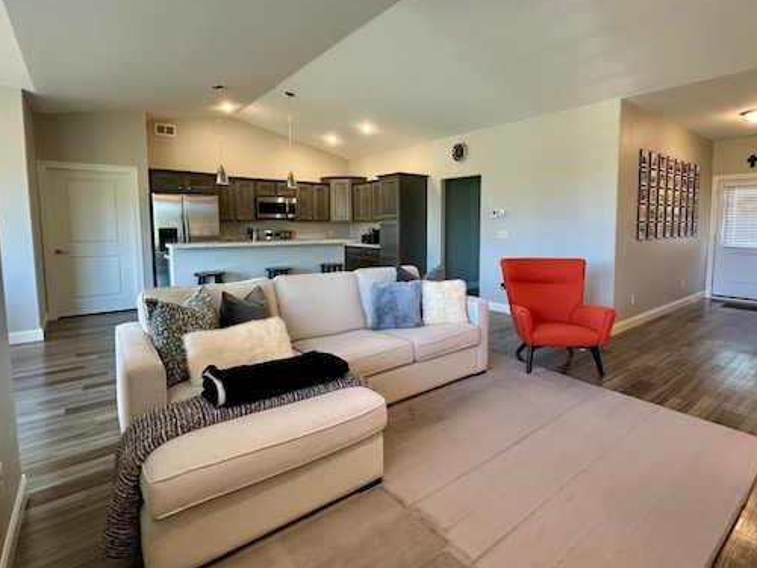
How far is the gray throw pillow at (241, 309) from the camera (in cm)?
239.1
